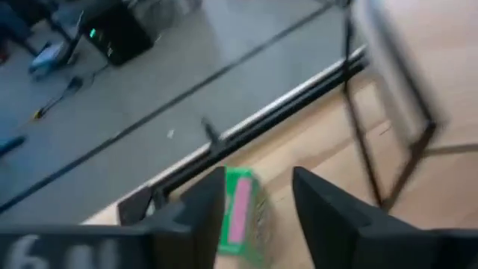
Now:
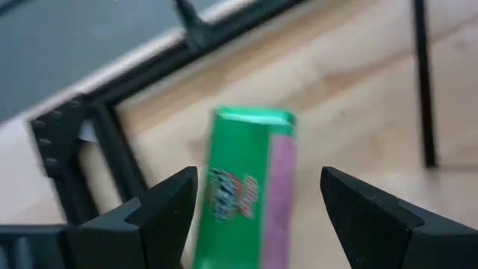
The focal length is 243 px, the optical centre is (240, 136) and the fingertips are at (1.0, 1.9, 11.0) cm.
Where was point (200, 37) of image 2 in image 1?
[220, 146]
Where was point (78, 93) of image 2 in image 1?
[148, 185]
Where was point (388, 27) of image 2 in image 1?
[336, 126]
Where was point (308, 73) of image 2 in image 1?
[289, 160]
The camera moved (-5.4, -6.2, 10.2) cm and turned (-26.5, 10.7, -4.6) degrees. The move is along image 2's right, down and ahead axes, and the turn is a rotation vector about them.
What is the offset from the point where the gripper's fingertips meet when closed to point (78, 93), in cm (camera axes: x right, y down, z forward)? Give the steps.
Same point in image 1: (148, 185)
Lens distortion: small
Corrected for the turn = (148, 185) rotated by (26.5, -10.7, 4.6) degrees = (89, 59)
Shift in y = 59 - 93 = -34 px
Pixels from centre = 59 - 136 = -77 px
Depth = (focal length * move down - pixels from centre * move ahead) / shift = (243 * (-6.2) - (-77) * 10.2) / (-34) = (-1506.6 - (-785.4)) / (-34) = -721.2 / (-34) = 21.2 cm
Right of the camera ~ -14.3 cm
Down from the camera ~ -3.9 cm
Offset = (right, down, depth) - fingertips = (-14.3, -3.9, 21.2) - (1.0, 1.9, 11.0) = (-15.3, -5.8, 10.2) cm
Would the fingertips close on that exact spot? no
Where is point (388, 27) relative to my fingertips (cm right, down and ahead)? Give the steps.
Same point in image 1: (336, 126)
Lens distortion: small
Corrected for the turn = (336, 126) rotated by (26.5, -10.7, 4.6) degrees = (300, 13)
Shift in x = 300 - 388 = -88 px
Pixels from centre = 300 - 240 = 60 px
Depth = (focal length * move right - pixels from centre * move ahead) / shift = (243 * (-5.4) - 60 * 10.2) / (-88) = (-1312.2 - 612) / (-88) = -1924.2 / (-88) = 21.9 cm
Right of the camera ~ 13.5 cm
Down from the camera ~ -10.0 cm
Offset = (right, down, depth) - fingertips = (13.5, -10.0, 21.9) - (1.0, 1.9, 11.0) = (12.5, -11.9, 10.9) cm
Would the fingertips close on that exact spot? no
